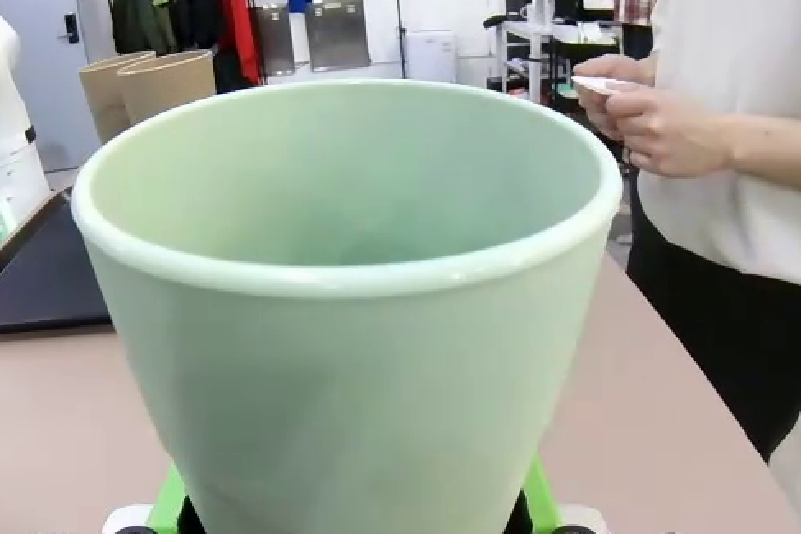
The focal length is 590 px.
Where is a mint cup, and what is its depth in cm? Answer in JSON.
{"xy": [375, 342], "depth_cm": 6.1}
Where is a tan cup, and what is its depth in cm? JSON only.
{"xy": [160, 84], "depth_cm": 45.5}
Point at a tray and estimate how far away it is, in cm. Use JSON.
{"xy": [38, 286], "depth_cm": 47.9}
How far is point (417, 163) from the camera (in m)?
0.12
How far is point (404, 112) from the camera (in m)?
0.12
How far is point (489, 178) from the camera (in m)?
0.11
